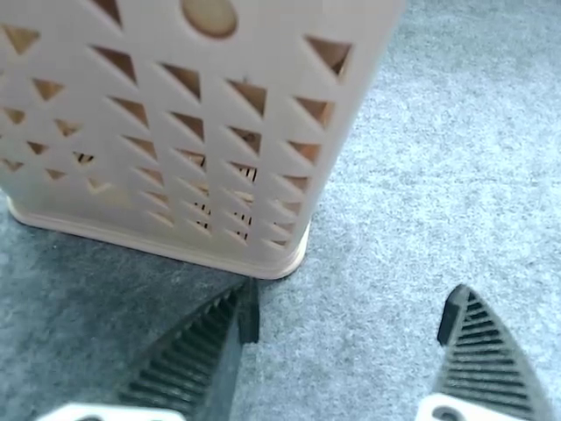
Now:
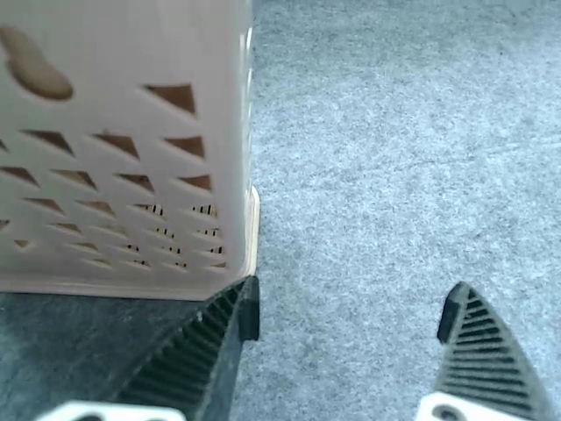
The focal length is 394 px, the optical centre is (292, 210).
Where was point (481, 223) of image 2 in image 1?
[536, 251]
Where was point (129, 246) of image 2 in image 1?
[198, 210]
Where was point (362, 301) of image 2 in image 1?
[405, 307]
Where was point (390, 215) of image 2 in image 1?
[445, 226]
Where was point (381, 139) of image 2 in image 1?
[446, 147]
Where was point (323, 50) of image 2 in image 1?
[398, 46]
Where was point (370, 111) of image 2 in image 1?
[438, 117]
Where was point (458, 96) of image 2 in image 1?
[529, 118]
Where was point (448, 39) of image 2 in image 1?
[526, 58]
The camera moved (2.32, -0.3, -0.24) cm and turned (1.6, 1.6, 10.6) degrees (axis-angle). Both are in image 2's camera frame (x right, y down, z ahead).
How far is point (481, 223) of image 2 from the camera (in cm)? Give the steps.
In image 1: (536, 251)
Lens distortion: small
Without the rotation = (536, 251) rotated by (-1.6, -1.6, -10.6) degrees = (526, 217)
Disparity in x = 526 - 481 = 45 px
Pixels from centre = 526 - 292 = 234 px
Depth = (focal length · move right - pixels from centre · move ahead) / disparity = (394 · 2.32 - 234 · (-0.24)) / 45 = (914.08 - (-56.16)) / 45 = 970.24 / 45 = 21.6 cm
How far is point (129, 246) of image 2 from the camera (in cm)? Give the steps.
In image 1: (198, 210)
Lens distortion: small
Without the rotation = (198, 210) rotated by (-1.6, -1.6, -10.6) degrees = (189, 239)
Disparity in x = 189 - 129 = 60 px
Pixels from centre = 189 - 292 = -103 px
Depth = (focal length · move right - pixels from centre · move ahead) / disparity = (394 · 2.32 - (-103) · (-0.24)) / 60 = (914.08 - 24.72) / 60 = 889.36 / 60 = 14.8 cm
